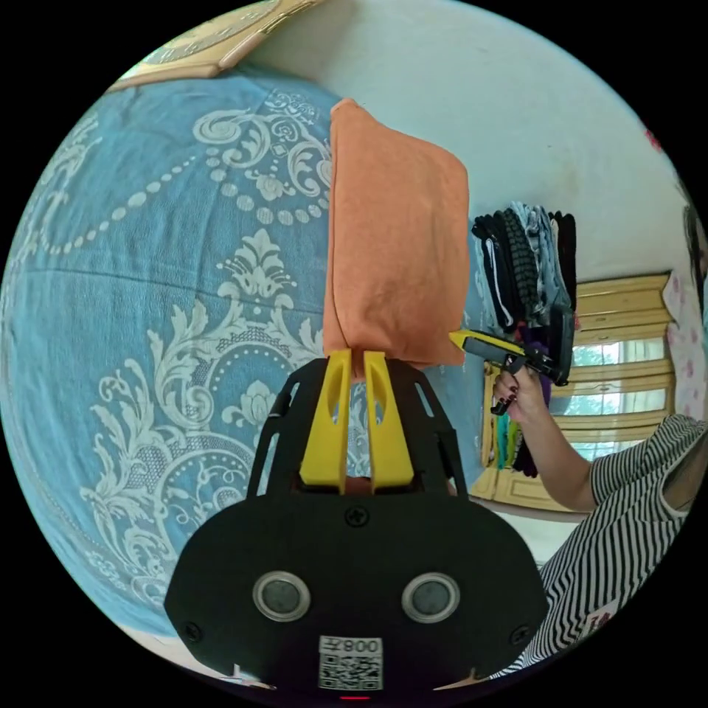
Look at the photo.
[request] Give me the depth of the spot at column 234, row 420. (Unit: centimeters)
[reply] 20.9 cm.
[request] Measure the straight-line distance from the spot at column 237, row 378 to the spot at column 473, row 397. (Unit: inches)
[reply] 30.0 in.
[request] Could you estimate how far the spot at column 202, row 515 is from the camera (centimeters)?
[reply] 16.0 cm.
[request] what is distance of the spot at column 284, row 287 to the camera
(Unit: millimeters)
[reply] 257 mm.
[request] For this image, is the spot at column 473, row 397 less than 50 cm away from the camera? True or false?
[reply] False.
